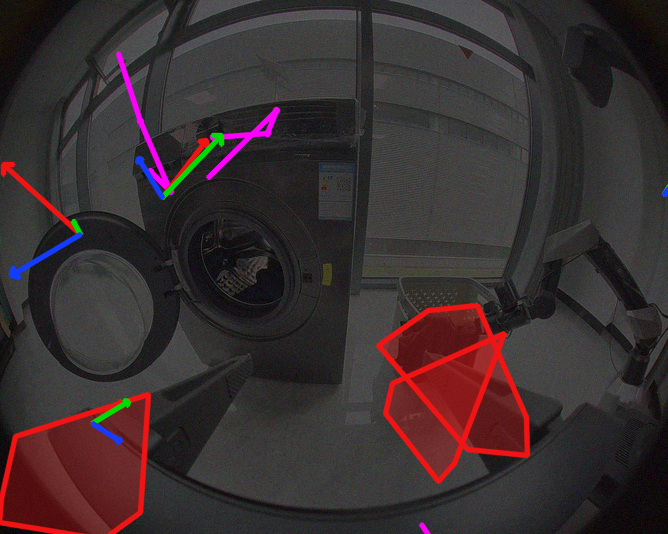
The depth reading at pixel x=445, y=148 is 91.6 cm.
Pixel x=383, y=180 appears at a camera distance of 101.2 cm.
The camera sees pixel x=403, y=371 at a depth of 45.2 cm.
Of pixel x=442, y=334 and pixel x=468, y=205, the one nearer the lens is pixel x=442, y=334.
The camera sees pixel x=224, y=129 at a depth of 26.8 cm.
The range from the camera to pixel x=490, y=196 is 103.7 cm.
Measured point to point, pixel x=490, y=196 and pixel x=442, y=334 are 128.5 cm apart.
